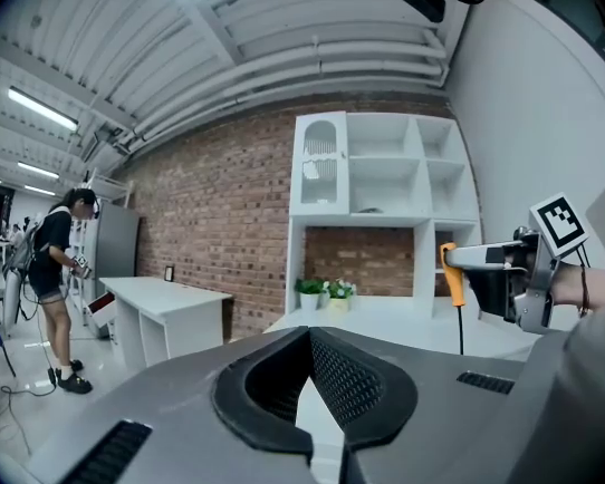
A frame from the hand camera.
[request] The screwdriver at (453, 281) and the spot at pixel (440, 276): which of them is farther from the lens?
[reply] spot at pixel (440, 276)
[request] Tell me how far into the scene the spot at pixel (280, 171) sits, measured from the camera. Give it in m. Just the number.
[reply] 1.27
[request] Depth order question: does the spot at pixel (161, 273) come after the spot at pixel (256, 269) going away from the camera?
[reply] Yes
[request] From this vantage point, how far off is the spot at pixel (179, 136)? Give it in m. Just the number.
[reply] 1.70
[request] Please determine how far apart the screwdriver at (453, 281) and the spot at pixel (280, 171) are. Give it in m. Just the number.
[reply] 1.30
